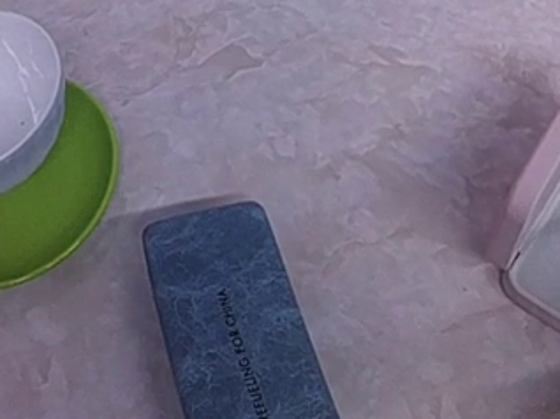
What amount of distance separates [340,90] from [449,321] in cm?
17.1

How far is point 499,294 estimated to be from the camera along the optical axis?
342mm

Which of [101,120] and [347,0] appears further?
[347,0]

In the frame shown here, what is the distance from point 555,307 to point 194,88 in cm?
26.5

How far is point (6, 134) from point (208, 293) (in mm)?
167

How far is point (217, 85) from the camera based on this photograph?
408 millimetres

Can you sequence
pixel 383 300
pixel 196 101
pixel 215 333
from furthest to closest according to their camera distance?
pixel 196 101, pixel 383 300, pixel 215 333

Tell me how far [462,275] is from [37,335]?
23.9 centimetres

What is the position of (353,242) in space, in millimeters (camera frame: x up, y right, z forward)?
(-19, 42, 355)

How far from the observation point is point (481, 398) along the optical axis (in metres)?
0.310

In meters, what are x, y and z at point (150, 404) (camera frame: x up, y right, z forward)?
(-0.098, -0.067, 0.301)

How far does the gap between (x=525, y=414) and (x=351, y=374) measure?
9.8 centimetres

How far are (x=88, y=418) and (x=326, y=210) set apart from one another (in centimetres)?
17.8

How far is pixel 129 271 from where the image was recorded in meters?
0.337

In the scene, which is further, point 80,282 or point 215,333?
point 80,282

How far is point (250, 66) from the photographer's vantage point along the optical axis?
41.8cm

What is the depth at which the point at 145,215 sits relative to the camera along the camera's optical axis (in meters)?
0.355

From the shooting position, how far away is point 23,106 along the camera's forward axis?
1.168ft

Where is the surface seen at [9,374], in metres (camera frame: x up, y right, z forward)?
(-0.087, -0.144, 0.302)

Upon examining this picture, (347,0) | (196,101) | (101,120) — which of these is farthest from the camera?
(347,0)

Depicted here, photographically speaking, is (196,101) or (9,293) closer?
(9,293)

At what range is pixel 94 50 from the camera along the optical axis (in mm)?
417

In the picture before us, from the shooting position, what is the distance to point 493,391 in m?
0.312
